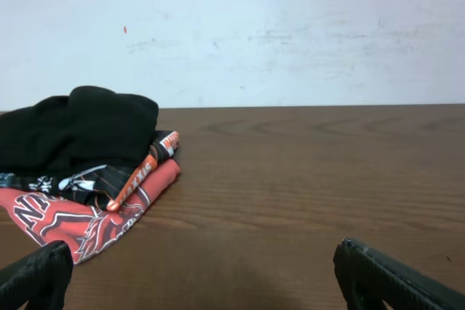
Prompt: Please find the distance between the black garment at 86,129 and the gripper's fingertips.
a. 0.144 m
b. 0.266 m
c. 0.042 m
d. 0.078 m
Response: b. 0.266 m

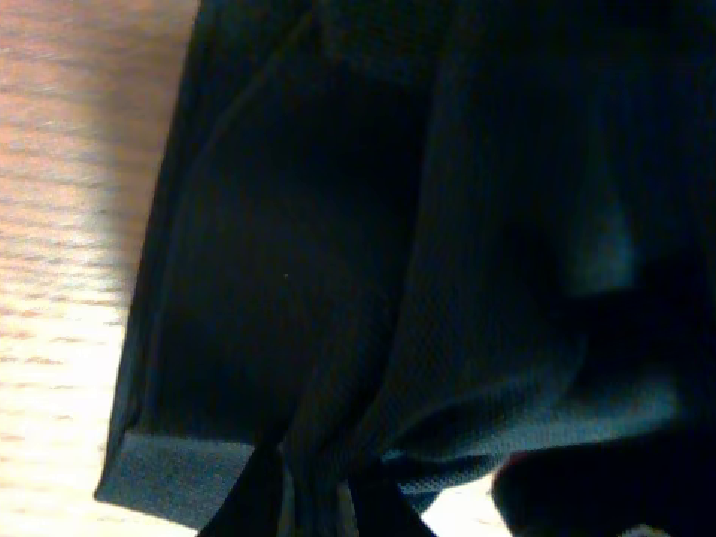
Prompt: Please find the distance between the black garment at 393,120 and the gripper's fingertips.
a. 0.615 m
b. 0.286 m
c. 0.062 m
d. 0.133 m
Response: c. 0.062 m

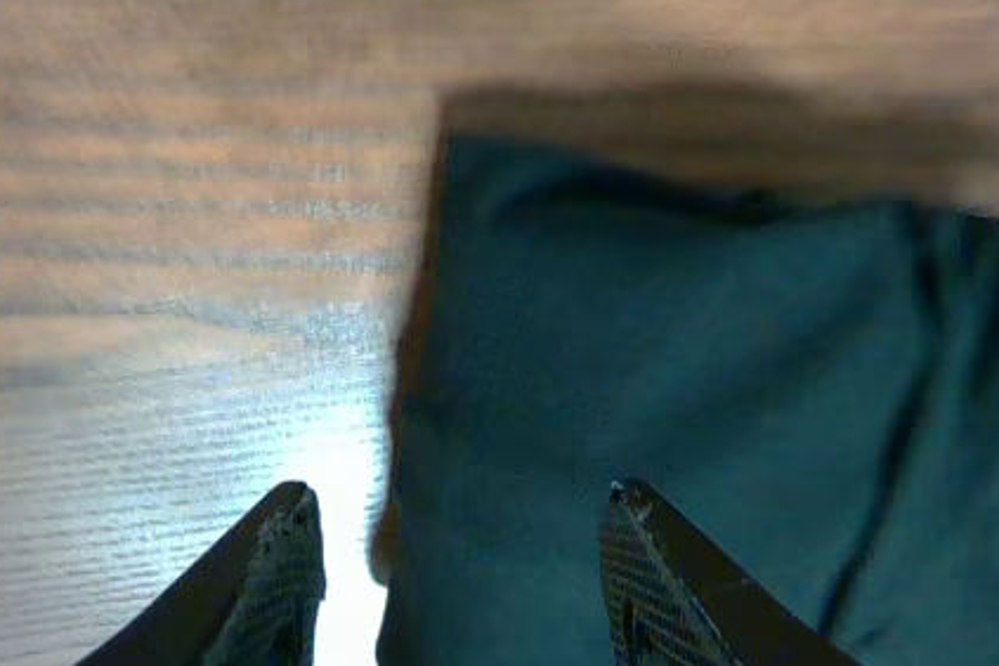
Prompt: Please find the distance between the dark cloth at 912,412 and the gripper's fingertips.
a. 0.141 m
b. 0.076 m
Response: a. 0.141 m

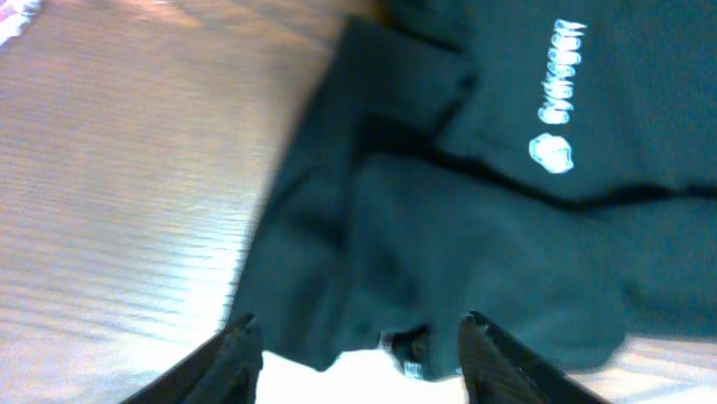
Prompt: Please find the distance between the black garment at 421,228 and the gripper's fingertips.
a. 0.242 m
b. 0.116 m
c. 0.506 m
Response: b. 0.116 m

